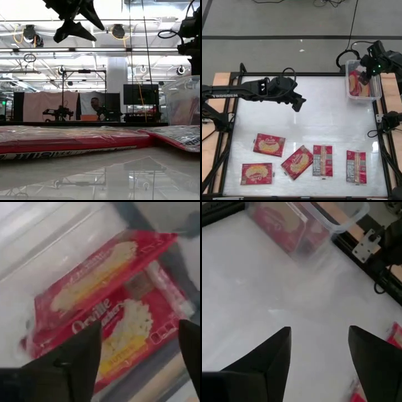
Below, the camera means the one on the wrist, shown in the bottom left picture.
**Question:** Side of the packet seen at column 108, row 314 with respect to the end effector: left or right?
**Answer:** Left.

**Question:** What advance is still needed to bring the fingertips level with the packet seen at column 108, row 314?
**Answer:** 99 mm.

